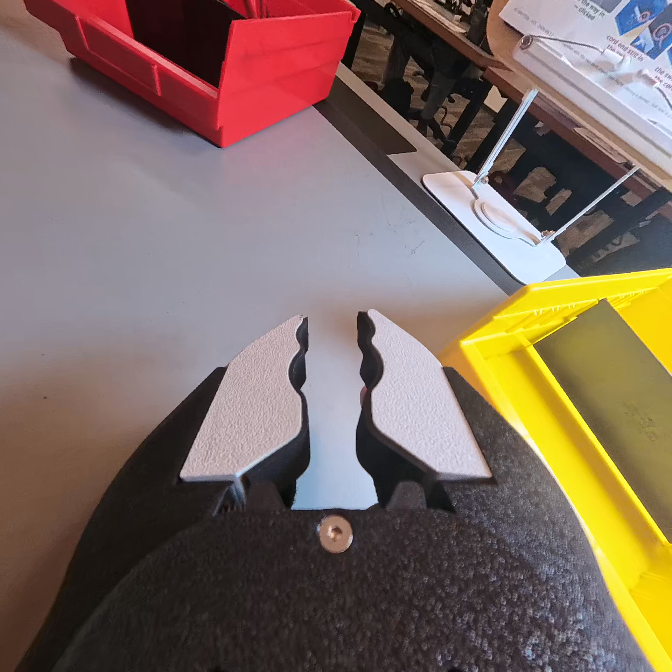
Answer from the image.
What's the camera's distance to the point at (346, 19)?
35.4cm
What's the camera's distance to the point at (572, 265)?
111.2cm
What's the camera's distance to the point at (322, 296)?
24.4cm
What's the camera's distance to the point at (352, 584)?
4.4cm
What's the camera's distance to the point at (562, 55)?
28.5cm
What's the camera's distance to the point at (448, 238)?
36.4cm
